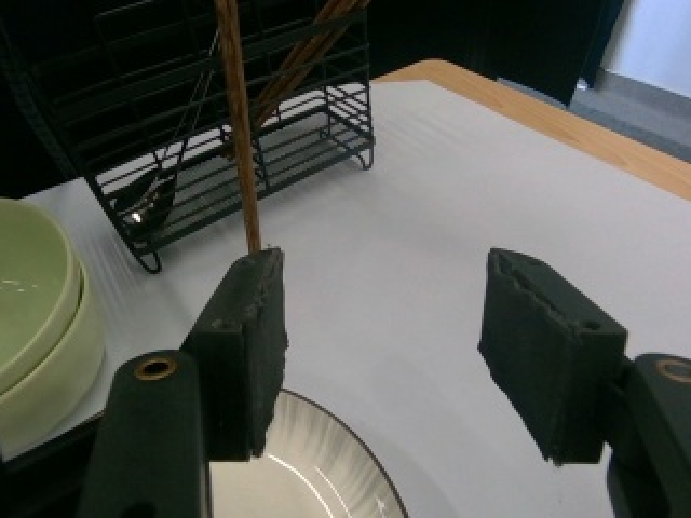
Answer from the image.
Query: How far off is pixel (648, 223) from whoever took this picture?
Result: around 32.8cm
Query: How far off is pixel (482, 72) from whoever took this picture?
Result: around 146.1cm
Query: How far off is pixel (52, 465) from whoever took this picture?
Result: around 6.2cm
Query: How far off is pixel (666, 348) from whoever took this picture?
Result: around 25.7cm
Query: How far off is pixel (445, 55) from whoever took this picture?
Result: around 146.9cm
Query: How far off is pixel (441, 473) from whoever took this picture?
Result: around 22.0cm
